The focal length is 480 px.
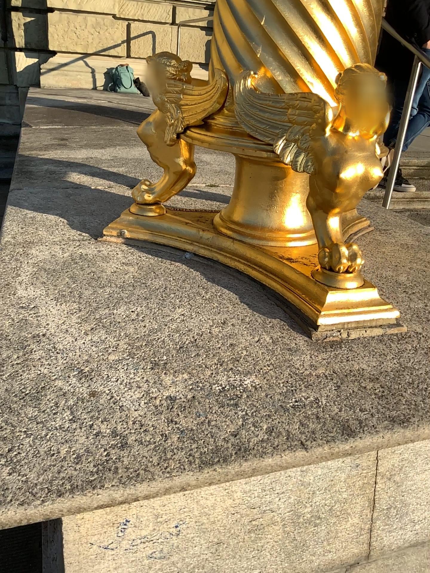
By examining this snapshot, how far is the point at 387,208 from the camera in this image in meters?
2.11

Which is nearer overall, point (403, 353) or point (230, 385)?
point (230, 385)

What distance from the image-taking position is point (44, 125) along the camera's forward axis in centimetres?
301

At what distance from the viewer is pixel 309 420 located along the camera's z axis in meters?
0.73

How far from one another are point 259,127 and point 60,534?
3.19 ft

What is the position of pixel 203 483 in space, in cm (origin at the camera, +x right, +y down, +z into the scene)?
(-1, 27, 63)

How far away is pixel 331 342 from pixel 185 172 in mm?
650

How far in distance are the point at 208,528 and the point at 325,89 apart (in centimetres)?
88

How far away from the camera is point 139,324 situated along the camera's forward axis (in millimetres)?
938

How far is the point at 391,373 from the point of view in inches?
33.8

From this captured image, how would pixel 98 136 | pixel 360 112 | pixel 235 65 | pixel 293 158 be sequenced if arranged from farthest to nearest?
pixel 98 136 > pixel 235 65 > pixel 293 158 > pixel 360 112

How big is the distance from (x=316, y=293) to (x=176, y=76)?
2.09ft

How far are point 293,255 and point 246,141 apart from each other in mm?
283

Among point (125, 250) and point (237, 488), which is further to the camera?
point (125, 250)

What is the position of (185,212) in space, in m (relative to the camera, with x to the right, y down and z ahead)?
(-0.08, -0.20, 1.39)

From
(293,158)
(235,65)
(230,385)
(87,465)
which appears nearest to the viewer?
(87,465)

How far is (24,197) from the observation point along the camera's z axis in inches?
67.3

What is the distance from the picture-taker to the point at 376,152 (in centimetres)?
96

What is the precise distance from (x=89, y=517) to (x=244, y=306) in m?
0.50

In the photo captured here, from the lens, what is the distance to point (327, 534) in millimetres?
1013

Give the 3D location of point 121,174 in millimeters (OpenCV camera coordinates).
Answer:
(-400, -454, 2043)

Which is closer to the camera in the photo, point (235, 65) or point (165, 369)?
point (165, 369)

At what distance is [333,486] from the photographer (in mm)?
956
